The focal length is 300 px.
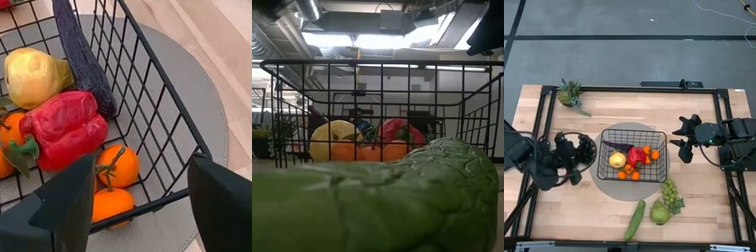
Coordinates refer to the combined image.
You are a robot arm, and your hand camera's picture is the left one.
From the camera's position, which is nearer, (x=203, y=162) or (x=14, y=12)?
(x=203, y=162)

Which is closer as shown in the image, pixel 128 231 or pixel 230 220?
pixel 230 220

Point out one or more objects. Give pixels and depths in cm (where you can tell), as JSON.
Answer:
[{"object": "red pepper", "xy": [64, 128], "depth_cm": 28.6}, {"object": "long dark purple vegetable", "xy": [82, 48], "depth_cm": 34.1}, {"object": "yellow fruit", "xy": [35, 76], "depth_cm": 31.6}, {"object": "round grey mat", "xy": [190, 99]}]

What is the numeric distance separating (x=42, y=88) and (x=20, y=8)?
0.758 ft

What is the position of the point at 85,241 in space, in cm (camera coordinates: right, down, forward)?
(-1.2, 3.4, 8.9)

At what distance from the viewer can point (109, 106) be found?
345 mm

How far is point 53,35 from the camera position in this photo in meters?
0.440

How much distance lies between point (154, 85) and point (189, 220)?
0.170 metres

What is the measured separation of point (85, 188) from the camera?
8.4cm

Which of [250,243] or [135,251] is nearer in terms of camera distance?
[250,243]

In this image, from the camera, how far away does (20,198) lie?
324 mm

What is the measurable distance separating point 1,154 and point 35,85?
0.269 feet

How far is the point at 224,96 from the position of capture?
14.86 inches

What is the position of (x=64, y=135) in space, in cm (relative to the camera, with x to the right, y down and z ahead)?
(-6.0, 0.9, 28.8)

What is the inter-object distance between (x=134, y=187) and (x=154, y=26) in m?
0.244

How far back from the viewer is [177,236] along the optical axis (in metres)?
0.301

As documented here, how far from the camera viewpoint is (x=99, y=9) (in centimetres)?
46.2

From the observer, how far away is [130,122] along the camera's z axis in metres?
0.354
